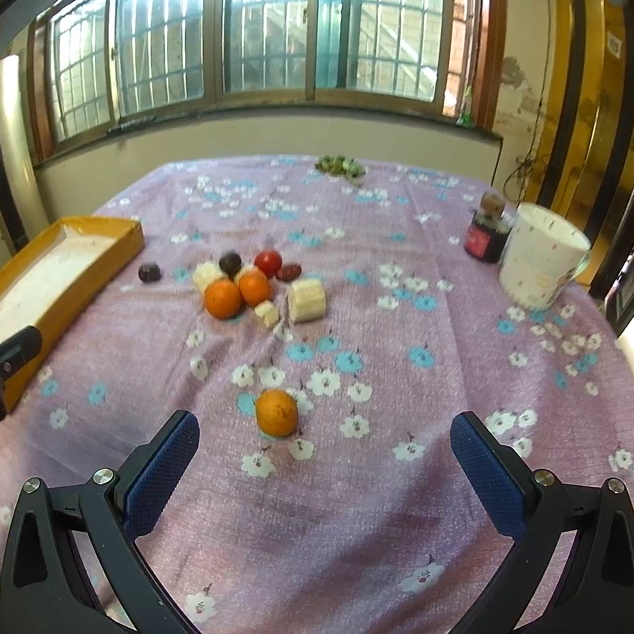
To touch the dark plum, would the camera have to travel farther than the lone orange at (277, 412) is from it? -> Yes
Would `dist(the lone orange at (277, 412)) > dist(the dark plum)` evaluate to true, with dist measured from the camera? -> No
